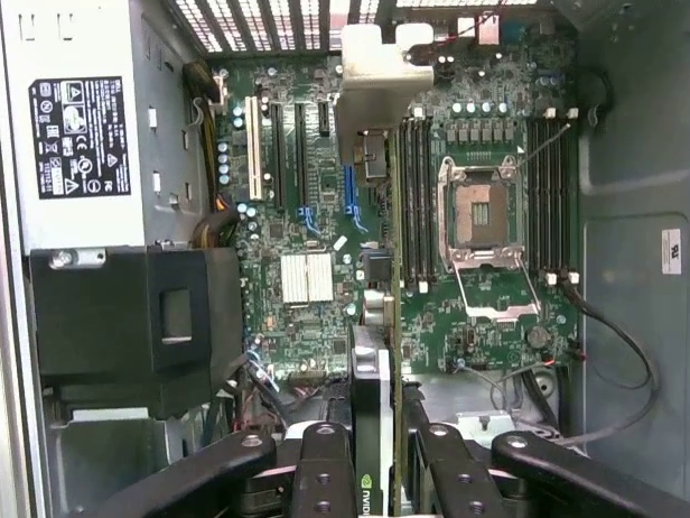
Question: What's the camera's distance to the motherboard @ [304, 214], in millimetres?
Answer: approx. 377 millimetres

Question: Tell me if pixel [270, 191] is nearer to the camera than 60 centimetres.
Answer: yes

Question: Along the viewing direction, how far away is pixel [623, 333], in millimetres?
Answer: approx. 326 millimetres

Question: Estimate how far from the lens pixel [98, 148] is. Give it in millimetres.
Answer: approx. 239 millimetres

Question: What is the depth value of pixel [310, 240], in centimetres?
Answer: approx. 38.9 centimetres

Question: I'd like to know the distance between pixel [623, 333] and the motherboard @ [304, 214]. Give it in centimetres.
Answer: approx. 26.6 centimetres

